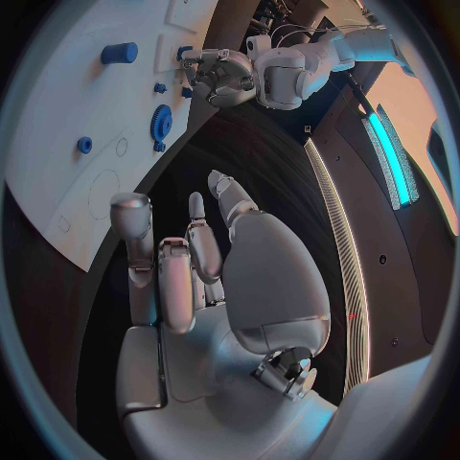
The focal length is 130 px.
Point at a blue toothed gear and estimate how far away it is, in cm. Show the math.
Pixel: (162, 120)
Opposite edges: (156, 151), (165, 104)
Size in pixels = √((165 - 156)² + (151 - 104)²) = 48 px
Actual size ≈ 7.7 cm
Distance from the camera = focal length · actual size / size in pixels = 130 · 7.7 / 48 = 20.9 cm
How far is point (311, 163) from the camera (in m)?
2.072
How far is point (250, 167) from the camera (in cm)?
106.1
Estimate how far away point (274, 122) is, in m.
2.304
